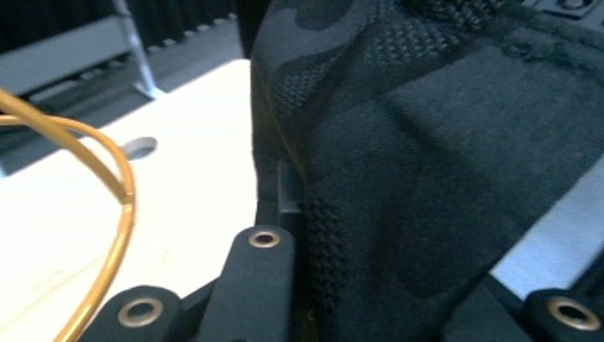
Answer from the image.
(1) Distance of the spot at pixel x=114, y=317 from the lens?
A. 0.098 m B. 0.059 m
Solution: B
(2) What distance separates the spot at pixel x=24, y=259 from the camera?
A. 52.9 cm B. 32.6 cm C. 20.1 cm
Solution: B
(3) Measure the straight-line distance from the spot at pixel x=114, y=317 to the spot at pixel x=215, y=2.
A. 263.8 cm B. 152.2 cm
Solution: A
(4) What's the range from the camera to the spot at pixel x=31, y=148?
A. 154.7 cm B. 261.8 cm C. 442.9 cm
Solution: A
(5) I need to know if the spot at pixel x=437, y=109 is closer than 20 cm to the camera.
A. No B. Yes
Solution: B
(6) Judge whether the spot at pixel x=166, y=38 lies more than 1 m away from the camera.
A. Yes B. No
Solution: A
